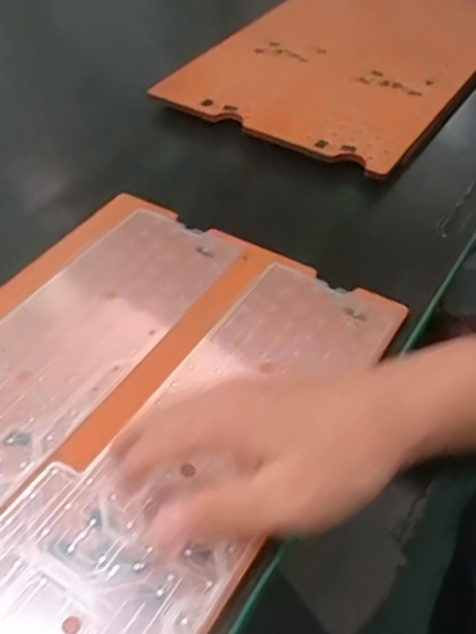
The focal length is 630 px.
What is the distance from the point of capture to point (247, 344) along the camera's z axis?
0.451m

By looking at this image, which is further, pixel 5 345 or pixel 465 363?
pixel 5 345

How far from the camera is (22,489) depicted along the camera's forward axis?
371mm

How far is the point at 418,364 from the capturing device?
11.10 inches

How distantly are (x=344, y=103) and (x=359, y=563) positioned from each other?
32.06 inches

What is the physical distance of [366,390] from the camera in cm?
28.2

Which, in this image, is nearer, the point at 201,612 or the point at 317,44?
the point at 201,612

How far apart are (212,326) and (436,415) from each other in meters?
0.228

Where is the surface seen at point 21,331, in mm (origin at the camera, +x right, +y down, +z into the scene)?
(-157, 11, 458)

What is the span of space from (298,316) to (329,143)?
22.4 centimetres

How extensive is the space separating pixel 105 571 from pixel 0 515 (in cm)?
7.3

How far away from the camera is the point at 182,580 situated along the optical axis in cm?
33.2

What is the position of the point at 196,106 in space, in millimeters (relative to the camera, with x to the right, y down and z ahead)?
(-43, -217, 661)

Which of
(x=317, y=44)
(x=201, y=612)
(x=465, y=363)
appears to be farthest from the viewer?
(x=317, y=44)

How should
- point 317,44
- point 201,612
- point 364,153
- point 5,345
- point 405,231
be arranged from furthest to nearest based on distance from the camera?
point 405,231, point 317,44, point 364,153, point 5,345, point 201,612

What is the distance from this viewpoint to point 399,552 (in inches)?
43.44

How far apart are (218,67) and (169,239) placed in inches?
10.31

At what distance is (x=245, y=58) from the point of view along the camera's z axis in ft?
2.346

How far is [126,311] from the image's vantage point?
1.561 ft

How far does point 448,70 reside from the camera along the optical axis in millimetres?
702

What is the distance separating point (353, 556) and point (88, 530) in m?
0.878

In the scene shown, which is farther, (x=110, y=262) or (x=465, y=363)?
(x=110, y=262)

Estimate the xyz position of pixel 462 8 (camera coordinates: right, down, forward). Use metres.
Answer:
(0.277, -0.380, 0.792)
